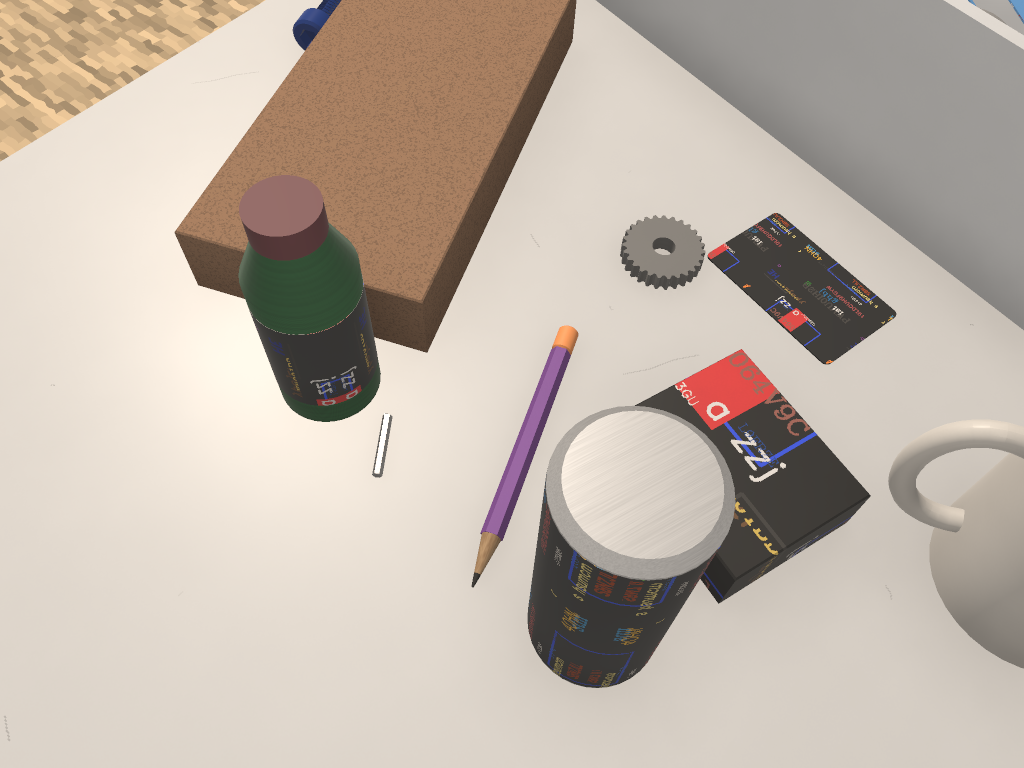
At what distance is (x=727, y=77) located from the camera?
51.1 centimetres

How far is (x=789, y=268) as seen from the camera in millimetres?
453

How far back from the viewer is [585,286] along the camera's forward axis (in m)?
0.444

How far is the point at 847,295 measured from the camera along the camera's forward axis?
17.49 inches

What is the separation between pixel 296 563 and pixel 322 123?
8.83 inches

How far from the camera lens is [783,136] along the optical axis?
1.639 ft

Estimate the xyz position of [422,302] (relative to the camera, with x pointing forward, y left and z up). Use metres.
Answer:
(0.386, 0.040, 0.036)

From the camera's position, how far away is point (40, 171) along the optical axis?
0.477m

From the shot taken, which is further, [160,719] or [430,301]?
[430,301]

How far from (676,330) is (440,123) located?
16.1 centimetres

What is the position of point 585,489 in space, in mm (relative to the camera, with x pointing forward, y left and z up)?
(237, -20, -29)

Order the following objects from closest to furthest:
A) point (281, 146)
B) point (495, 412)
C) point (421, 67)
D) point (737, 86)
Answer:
1. point (495, 412)
2. point (281, 146)
3. point (421, 67)
4. point (737, 86)

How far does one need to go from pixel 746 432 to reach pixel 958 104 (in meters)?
0.188

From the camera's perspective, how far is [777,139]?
0.505 metres

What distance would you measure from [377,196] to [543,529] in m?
0.223

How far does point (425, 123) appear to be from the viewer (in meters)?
0.445
